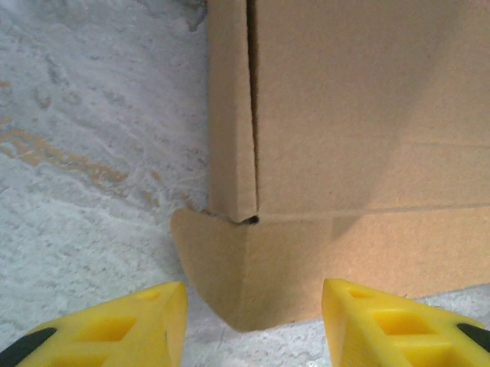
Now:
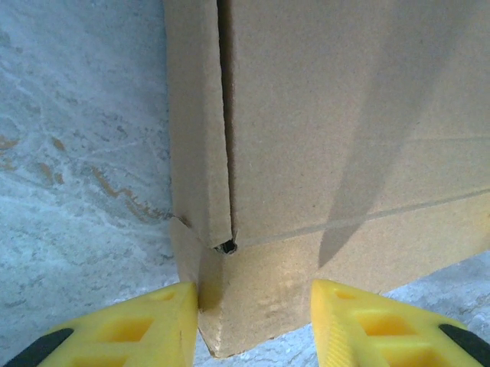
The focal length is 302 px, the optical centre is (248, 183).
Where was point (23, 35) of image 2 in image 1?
[133, 96]
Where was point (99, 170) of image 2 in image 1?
[186, 194]
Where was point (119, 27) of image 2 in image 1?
[197, 81]
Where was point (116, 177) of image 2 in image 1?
[199, 199]
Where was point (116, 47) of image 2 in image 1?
[196, 96]
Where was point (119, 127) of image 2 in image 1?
[199, 159]
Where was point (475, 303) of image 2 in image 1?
out of view
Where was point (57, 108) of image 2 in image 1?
[155, 147]
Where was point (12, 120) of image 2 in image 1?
[125, 159]
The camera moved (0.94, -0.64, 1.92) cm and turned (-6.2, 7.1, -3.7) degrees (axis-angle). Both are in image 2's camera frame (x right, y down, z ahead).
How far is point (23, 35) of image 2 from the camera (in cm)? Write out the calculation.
Same point in image 1: (133, 96)
Lens distortion: small
Corrected for the turn = (133, 96) rotated by (6.2, -7.1, 3.7) degrees = (90, 44)
Disparity in x = 90 − 23 = 67 px
Pixels from centre = 90 − 248 = -158 px
Depth = (focal length × move right − pixels from centre × move ahead) / disparity = (302 × 0.94 − (-158) × 1.92) / 67 = (283.88 − (-303.36)) / 67 = 587.24 / 67 = 8.8 cm
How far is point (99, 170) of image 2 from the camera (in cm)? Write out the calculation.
Same point in image 1: (186, 194)
Lens distortion: small
Corrected for the turn = (186, 194) rotated by (6.2, -7.1, 3.7) degrees = (146, 156)
Disparity in x = 146 − 99 = 47 px
Pixels from centre = 146 − 248 = -102 px
Depth = (focal length × move right − pixels from centre × move ahead) / disparity = (302 × 0.94 − (-102) × 1.92) / 47 = (283.88 − (-195.84)) / 47 = 479.72 / 47 = 10.2 cm
